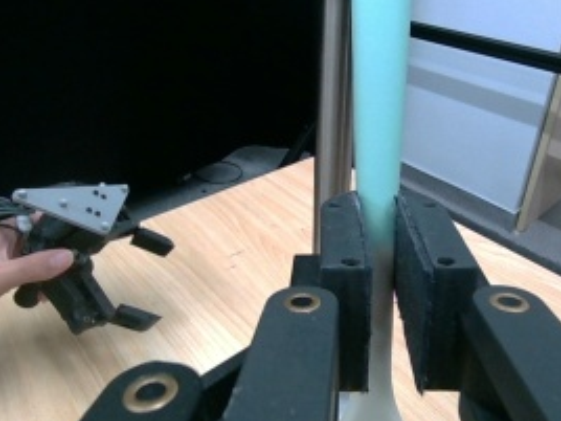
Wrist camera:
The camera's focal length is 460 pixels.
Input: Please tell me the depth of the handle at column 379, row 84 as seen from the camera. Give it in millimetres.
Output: 85
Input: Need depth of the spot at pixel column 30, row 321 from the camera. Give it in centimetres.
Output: 51.7
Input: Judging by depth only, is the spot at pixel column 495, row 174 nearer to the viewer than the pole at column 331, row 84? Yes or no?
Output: No
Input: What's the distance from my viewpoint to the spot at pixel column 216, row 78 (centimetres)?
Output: 169.5
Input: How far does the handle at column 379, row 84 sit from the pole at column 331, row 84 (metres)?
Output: 0.118
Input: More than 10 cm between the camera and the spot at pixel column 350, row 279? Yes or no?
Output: No
